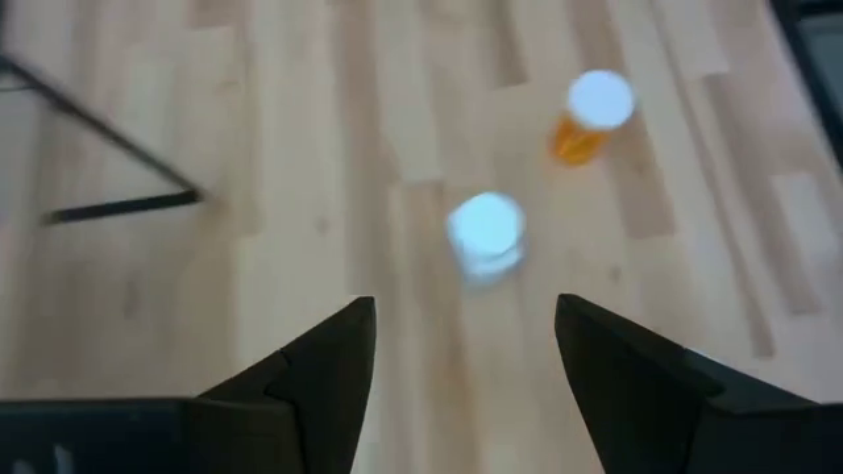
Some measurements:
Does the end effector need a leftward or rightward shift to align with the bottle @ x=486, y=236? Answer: Right.
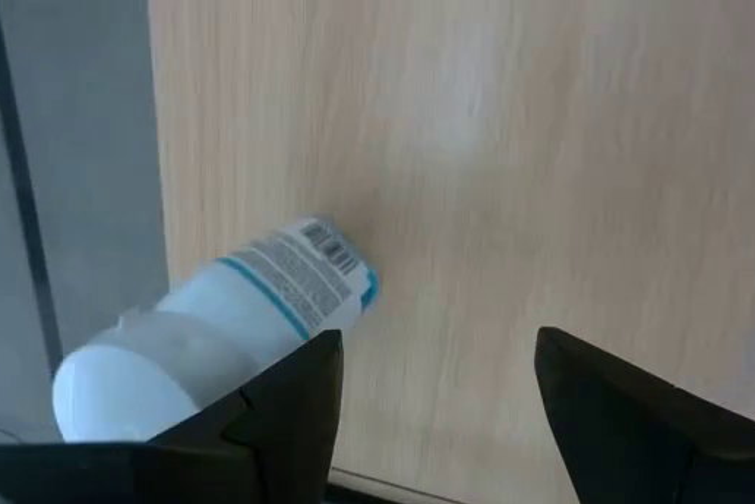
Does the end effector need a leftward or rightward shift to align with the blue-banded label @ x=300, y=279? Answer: Left.
